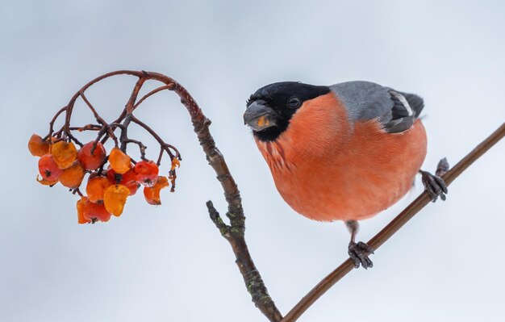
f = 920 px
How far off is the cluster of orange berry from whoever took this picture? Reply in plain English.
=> Depth: 38.0 cm.
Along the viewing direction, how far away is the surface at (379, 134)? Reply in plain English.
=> About 51.3 cm.
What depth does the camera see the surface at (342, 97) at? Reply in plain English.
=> 52.9 cm.
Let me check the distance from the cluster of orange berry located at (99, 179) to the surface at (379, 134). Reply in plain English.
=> Around 19.1 cm.
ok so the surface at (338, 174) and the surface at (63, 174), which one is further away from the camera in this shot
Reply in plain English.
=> The surface at (338, 174), I'd say.
